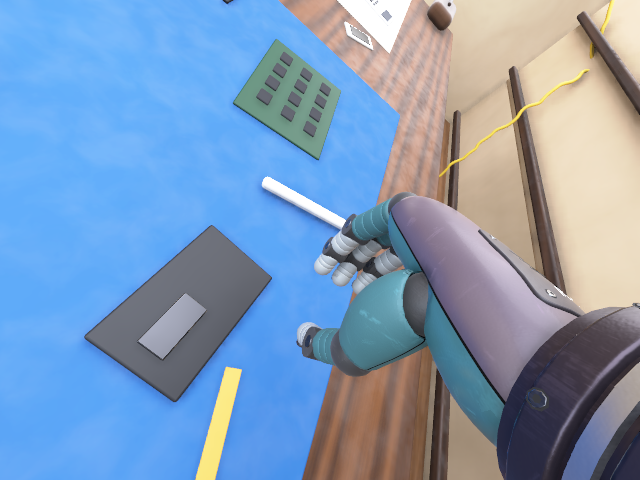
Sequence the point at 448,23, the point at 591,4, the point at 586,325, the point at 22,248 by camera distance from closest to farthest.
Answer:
the point at 586,325
the point at 22,248
the point at 448,23
the point at 591,4

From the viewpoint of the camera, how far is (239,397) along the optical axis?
11.50 inches

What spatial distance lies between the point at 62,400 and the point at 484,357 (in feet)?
1.012

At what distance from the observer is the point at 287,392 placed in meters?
0.320

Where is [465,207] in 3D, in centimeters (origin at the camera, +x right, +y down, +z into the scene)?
(100.4, -22.4, 193.1)

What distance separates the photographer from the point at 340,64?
0.641m

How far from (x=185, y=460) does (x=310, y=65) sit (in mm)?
653

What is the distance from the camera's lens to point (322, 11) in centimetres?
70.2

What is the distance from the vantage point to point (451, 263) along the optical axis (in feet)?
0.289

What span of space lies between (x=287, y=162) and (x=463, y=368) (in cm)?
41.5

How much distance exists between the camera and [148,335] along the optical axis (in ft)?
0.859

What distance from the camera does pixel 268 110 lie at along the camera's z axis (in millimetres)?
457

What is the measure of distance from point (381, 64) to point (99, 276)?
0.822 metres

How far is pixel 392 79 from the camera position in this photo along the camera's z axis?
77.9cm

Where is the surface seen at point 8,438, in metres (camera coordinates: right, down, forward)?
(-0.226, 0.144, 0.203)

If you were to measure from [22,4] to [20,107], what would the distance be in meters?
0.143

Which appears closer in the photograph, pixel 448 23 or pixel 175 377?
pixel 175 377

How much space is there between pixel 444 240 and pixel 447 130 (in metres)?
3.050

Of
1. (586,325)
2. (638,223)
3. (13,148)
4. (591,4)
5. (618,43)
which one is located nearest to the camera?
(586,325)

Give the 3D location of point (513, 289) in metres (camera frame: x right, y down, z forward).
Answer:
(0.052, 0.013, 0.076)

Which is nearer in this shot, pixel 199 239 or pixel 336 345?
pixel 336 345

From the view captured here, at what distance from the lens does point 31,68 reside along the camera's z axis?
0.976ft

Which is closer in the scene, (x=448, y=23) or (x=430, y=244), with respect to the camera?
(x=430, y=244)
